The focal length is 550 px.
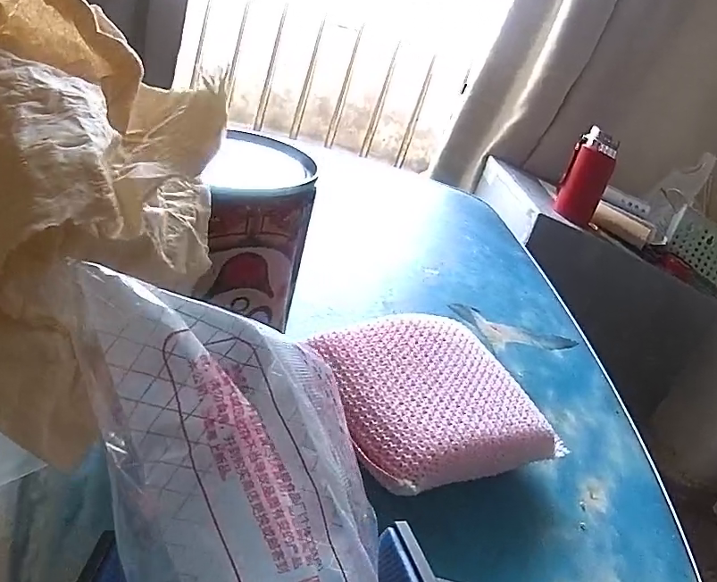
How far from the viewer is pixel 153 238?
94mm

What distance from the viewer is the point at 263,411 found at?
0.108 meters

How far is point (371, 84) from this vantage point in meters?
2.132

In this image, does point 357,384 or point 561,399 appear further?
point 561,399

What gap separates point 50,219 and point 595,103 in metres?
1.308

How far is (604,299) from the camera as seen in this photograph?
104.7 centimetres

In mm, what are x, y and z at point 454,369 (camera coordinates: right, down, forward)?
(40, 31, 227)

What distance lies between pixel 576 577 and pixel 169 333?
0.194 m

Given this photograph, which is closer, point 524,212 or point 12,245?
point 12,245

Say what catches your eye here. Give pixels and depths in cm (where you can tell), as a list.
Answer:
- printed clear bag (257,495)
- table (615,529): 22.6 cm

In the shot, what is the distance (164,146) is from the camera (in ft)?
0.346

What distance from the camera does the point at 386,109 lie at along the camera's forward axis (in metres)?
2.193

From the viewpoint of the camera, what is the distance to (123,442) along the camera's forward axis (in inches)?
3.45

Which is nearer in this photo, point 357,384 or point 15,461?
point 15,461

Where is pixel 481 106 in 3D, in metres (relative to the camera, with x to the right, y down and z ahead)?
(0.304, -0.446, 1.248)

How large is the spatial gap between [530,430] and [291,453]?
13.9cm

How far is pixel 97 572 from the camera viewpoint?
3.10 inches

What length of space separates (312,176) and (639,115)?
48.88 inches
